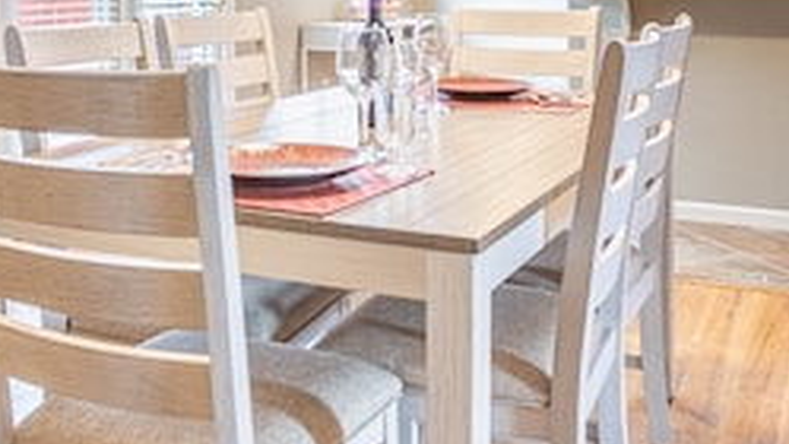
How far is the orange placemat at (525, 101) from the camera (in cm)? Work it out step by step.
Edge pixels: (443, 96), (590, 103)
Actual span ~ 34.3 cm
Span in pixels = sqrt((590 - 443)**2 + (103 - 96)**2) = 147 px
Focal length ~ 1180 px
Depth = focal length * actual span / span in pixels = 1180 * 34.3 / 147 = 275.3 cm
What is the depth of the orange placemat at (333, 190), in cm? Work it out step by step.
Edge pixels: (239, 207), (433, 171)
Actual span ~ 27.7 cm
Span in pixels = sqrt((433 - 239)**2 + (207 - 171)**2) = 197 px
Depth = focal length * actual span / span in pixels = 1180 * 27.7 / 197 = 165.9 cm
